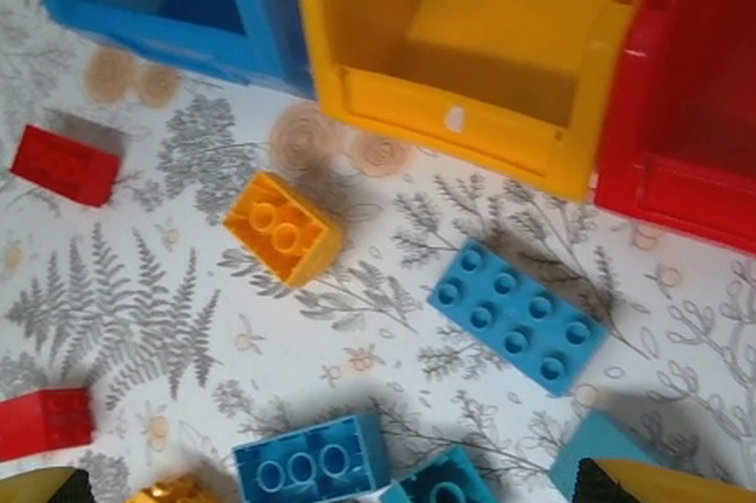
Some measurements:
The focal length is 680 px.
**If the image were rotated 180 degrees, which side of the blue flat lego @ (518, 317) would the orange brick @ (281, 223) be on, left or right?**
right

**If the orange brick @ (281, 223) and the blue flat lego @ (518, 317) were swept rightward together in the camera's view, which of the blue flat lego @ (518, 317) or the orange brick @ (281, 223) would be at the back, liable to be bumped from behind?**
the orange brick

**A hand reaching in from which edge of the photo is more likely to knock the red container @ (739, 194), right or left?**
right

